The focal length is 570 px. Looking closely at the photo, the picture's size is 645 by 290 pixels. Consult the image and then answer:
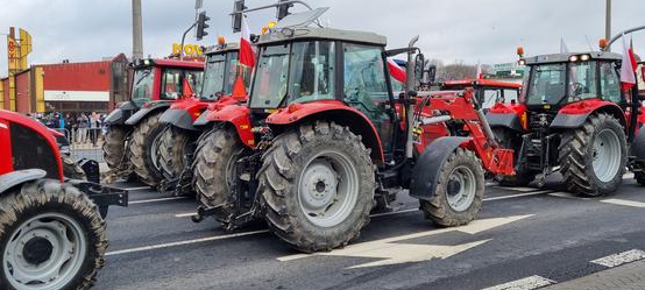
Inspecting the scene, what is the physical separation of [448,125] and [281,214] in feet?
12.6

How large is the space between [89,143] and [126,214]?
32.8ft

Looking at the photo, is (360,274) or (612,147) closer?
(360,274)

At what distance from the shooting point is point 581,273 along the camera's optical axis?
5582 millimetres

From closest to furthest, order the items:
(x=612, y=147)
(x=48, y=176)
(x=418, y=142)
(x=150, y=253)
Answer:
(x=48, y=176) → (x=150, y=253) → (x=418, y=142) → (x=612, y=147)

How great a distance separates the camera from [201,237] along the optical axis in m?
7.00

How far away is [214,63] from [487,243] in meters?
6.65

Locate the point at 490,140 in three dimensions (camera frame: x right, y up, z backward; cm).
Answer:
(261, 7, -904)

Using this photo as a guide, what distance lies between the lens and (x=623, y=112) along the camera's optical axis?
1048 cm

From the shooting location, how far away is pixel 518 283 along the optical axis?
17.2 feet

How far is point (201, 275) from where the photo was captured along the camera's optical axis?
17.9 feet

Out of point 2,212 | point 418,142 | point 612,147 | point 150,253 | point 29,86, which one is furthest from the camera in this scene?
point 29,86

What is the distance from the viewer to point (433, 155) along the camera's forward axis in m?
7.19

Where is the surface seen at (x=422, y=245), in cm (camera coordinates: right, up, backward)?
(112, -113, -658)

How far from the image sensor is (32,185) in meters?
4.16

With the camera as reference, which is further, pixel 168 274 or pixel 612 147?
pixel 612 147

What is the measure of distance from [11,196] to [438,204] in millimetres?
4790

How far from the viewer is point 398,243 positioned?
6640mm

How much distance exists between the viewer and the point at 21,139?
179 inches

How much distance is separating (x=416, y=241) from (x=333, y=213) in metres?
1.06

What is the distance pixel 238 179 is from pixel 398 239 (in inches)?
79.8

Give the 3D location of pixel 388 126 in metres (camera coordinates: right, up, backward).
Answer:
(0.83, 0.24, -7.27)
